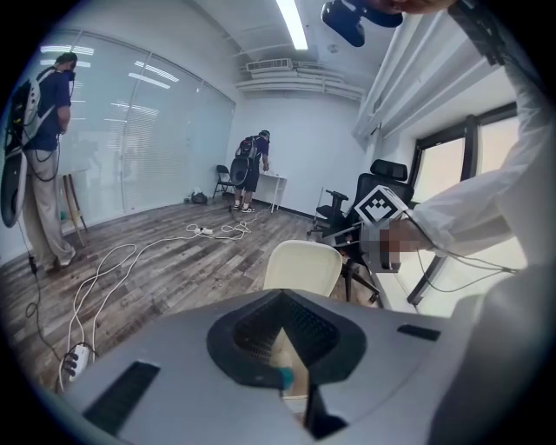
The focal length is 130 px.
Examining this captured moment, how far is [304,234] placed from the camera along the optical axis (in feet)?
6.676

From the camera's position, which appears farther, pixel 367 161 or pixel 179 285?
pixel 367 161

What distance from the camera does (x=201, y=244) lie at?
1217 millimetres

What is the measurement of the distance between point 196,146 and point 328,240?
9.736 ft

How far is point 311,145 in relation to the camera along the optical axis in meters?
2.503

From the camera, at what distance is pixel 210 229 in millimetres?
1466

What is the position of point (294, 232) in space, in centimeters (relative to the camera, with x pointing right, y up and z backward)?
(23.4, -15.5, -200.5)

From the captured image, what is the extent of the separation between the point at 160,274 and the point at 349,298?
140.8cm

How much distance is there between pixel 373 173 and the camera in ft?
3.528

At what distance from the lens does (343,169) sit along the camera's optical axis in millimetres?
2446

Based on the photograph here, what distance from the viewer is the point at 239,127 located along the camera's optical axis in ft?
9.140

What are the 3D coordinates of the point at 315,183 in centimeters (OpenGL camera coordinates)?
(79.4, 83.4, -270.8)

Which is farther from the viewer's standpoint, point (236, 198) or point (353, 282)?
point (236, 198)

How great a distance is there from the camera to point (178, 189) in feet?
6.826

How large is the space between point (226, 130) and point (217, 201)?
1.752 metres

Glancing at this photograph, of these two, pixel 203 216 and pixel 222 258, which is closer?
pixel 222 258

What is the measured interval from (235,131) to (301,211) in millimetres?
2592
